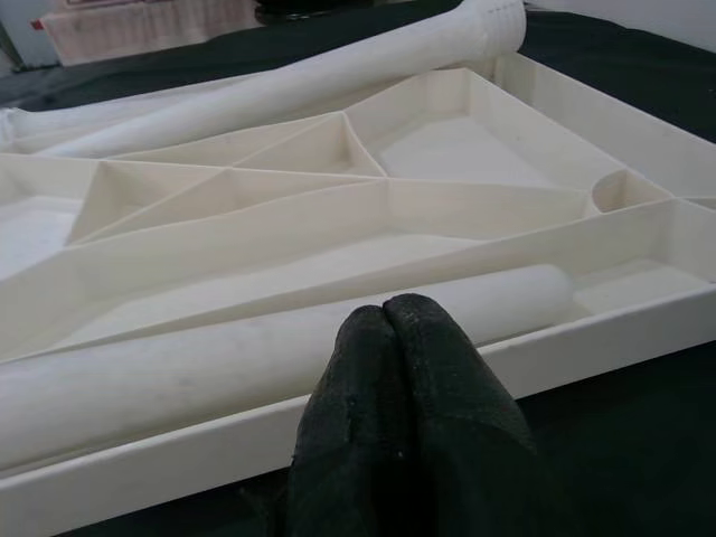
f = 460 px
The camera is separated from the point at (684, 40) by 45.5 centimeters.
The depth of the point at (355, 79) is 36.1 centimeters.
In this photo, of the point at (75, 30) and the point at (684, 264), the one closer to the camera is the point at (684, 264).
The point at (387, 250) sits 24.6 centimeters from the camera.
